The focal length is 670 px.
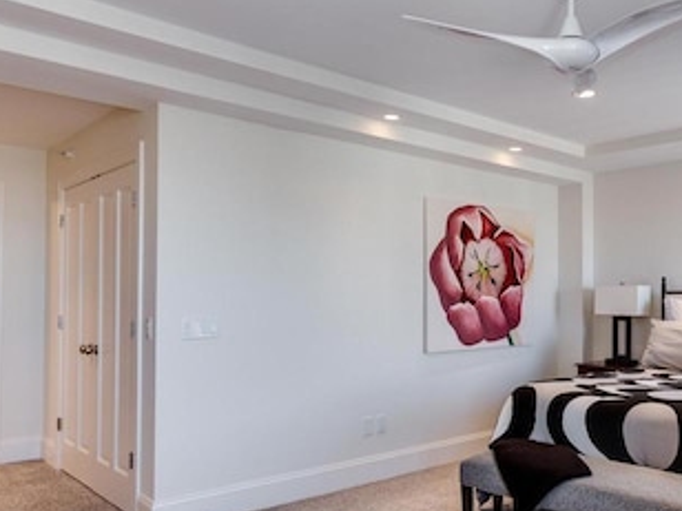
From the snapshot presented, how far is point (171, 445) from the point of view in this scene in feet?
12.6

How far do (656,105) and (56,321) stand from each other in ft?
15.0

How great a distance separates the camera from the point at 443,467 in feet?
15.8

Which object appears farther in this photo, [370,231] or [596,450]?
[370,231]

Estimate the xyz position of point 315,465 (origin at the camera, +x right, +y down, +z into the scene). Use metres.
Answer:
(-0.14, 1.34, 4.33)

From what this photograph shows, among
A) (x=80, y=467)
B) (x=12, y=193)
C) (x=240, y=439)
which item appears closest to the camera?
(x=240, y=439)

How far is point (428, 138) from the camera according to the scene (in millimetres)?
4653

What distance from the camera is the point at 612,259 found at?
218 inches

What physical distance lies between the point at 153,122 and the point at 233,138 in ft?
1.39

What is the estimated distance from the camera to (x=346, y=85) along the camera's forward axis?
3862 mm

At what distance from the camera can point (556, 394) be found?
134 inches

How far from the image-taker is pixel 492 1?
2.78 metres

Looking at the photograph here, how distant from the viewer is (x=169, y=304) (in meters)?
3.87

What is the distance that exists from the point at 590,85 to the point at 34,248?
4.67 m

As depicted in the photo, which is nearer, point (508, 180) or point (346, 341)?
point (346, 341)

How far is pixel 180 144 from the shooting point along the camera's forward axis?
394cm

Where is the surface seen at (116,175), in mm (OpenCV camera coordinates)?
(-1307, -473, 4476)

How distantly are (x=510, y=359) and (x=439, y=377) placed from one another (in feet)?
2.59

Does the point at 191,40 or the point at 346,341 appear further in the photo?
the point at 346,341

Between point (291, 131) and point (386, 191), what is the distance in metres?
0.81

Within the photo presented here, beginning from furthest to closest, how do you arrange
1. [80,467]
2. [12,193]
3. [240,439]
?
[12,193] → [80,467] → [240,439]

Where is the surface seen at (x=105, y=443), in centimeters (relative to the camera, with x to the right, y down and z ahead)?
(-141, 117, 450)

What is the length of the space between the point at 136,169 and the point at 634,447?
3097 mm
